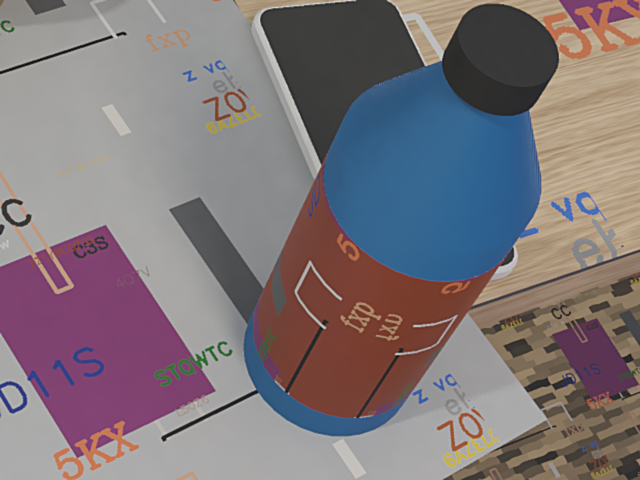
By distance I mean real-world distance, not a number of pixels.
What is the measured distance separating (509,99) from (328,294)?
0.100m

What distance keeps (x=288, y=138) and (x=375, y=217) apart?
175mm

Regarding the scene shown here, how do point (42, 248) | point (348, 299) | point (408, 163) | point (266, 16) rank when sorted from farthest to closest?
1. point (266, 16)
2. point (42, 248)
3. point (348, 299)
4. point (408, 163)

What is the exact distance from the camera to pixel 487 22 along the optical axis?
0.415m

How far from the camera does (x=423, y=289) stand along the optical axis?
1.494ft

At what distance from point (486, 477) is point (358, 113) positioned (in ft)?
3.653

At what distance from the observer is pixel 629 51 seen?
694 mm

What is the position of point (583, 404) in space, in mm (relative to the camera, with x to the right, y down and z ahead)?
(282, 176, 1599)

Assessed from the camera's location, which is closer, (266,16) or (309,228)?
(309,228)

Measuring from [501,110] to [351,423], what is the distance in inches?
6.27

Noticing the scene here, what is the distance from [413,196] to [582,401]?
1.211 m

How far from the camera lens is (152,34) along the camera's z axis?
618mm

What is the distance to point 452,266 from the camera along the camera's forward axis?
446 millimetres

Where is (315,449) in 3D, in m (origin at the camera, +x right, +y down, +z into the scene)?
(-0.002, 0.075, 0.532)

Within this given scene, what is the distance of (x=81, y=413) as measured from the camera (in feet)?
1.688

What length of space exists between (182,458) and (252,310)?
68 millimetres

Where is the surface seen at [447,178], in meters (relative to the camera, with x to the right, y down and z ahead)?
(0.037, -0.018, 0.427)

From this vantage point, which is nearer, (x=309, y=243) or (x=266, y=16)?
(x=309, y=243)

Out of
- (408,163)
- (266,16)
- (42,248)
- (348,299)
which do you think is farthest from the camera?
(266,16)

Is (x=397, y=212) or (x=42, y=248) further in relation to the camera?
(x=42, y=248)

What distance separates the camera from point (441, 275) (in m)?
0.450

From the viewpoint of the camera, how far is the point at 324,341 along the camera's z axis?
0.491m

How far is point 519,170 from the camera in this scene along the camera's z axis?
436 mm
